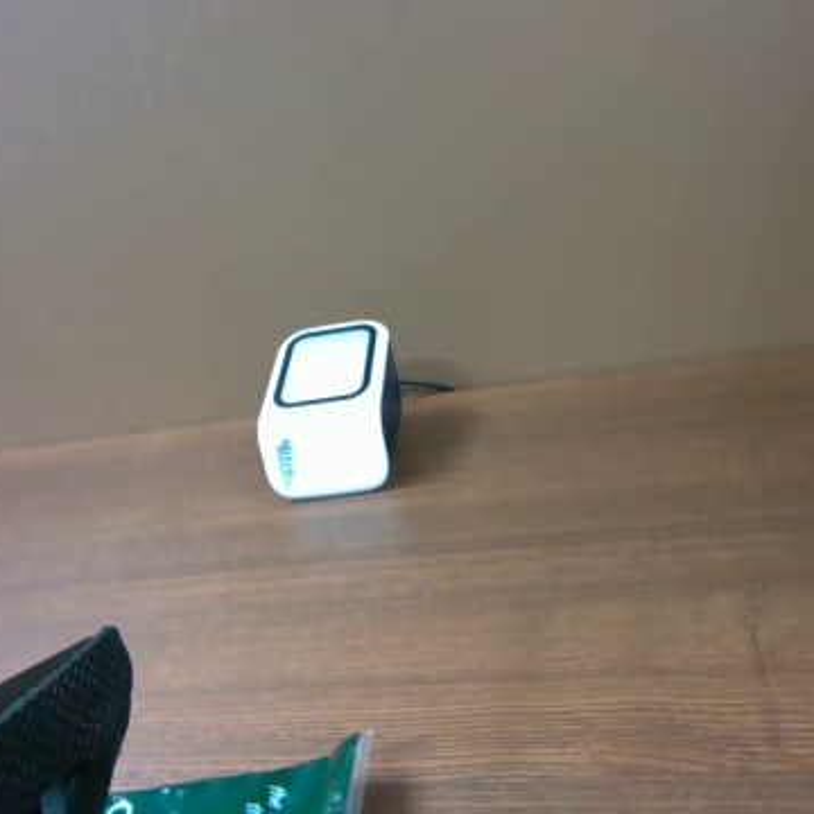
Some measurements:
> Is the green packet at (322,778) sitting left or right of the fingertips? Use a full sentence.
Aligning the TCP with the green packet at (322,778) requires a shift to the left.
> fingertips to the green packet at (322,778), forward component along the approach axis only (inches)? Use a full sentence.
The gripper's remaining advance to be level with the green packet at (322,778) is 5 inches.
> Which direction, up or down in its own view, must the hand go to point right at the green packet at (322,778)? Use a full sentence.
In my own camera frame, to point at the green packet at (322,778) I have to go down.
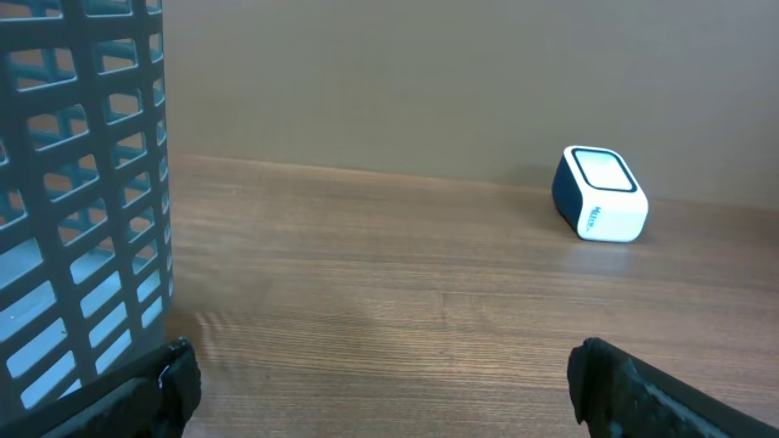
> Is the basket at (85,200) sitting left or right of the fingertips? Use a full sentence.
Aligning the TCP with the basket at (85,200) requires a shift to the left.
> fingertips to the basket at (85,200), forward component along the approach axis only (inches)? Use a full sentence.
The gripper's remaining advance to be level with the basket at (85,200) is 4 inches.
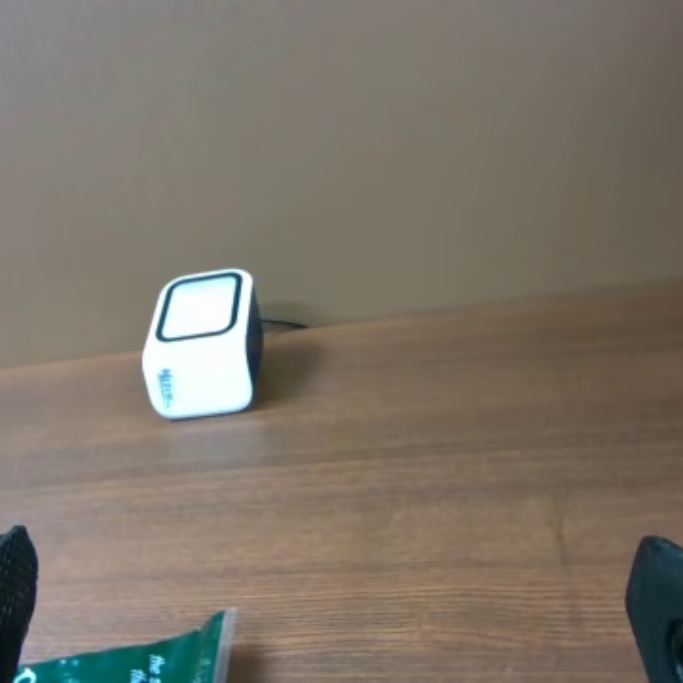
> Is the green packet at (200,653) sitting left or right of the fingertips? Use a full sentence.
Aligning the TCP with the green packet at (200,653) requires a shift to the left.
> fingertips to the green packet at (200,653), forward component along the approach axis only (inches)? Use a full sentence.
The gripper's remaining advance to be level with the green packet at (200,653) is 5 inches.
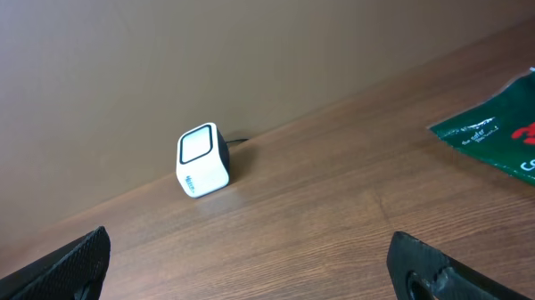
> Is the green packet at (489,132) sitting left or right of the fingertips? Use a full sentence.
Aligning the TCP with the green packet at (489,132) requires a shift to the right.
> fingertips to the green packet at (489,132), forward component along the approach axis only (inches)? Use a full sentence.
The gripper's remaining advance to be level with the green packet at (489,132) is 9 inches.
